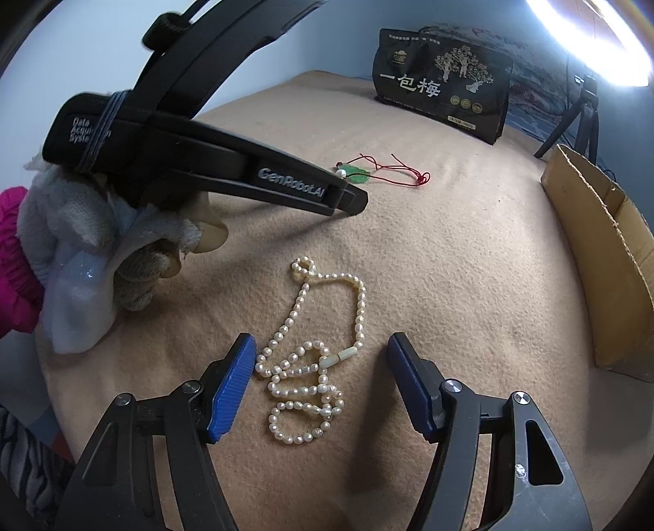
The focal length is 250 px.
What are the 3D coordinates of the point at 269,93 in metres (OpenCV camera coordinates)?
(-0.108, -0.370, 0.420)

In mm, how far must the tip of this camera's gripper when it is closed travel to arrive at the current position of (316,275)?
37

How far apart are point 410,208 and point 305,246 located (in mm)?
85

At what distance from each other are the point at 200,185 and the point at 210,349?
89mm

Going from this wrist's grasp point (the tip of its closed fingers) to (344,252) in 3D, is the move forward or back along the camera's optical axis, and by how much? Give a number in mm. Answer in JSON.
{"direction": "forward", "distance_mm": 25}

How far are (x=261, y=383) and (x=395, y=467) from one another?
0.074 metres

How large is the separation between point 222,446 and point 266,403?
0.032 metres

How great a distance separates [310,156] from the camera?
0.230 m

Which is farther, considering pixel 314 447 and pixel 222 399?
pixel 314 447

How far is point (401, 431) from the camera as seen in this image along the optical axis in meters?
0.091

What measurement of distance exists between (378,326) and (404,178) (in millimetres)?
144

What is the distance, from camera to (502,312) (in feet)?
0.395

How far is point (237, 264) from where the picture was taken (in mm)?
153

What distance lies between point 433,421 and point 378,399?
4.4 cm

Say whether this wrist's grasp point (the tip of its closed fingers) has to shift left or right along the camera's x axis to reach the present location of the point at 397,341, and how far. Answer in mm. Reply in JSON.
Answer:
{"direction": "right", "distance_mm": 32}

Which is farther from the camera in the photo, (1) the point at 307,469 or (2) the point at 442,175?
(2) the point at 442,175

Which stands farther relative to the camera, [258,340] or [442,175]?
[442,175]

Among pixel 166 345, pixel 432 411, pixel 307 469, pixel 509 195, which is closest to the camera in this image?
pixel 432 411

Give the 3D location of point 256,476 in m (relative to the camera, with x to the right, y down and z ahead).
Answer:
(-0.029, 0.091, 0.081)

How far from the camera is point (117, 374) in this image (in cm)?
10.8

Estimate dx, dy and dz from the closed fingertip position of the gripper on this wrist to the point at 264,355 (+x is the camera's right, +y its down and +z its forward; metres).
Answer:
(-0.029, 0.005, -0.013)

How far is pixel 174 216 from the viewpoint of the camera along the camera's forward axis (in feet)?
0.274

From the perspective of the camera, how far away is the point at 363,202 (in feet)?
0.565

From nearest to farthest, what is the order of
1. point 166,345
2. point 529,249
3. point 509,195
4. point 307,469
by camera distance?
point 307,469 → point 166,345 → point 529,249 → point 509,195

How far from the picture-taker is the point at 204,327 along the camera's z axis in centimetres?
12.8

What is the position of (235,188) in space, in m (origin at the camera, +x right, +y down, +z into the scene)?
(-0.028, -0.027, 0.075)

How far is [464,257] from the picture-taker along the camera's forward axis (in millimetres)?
146
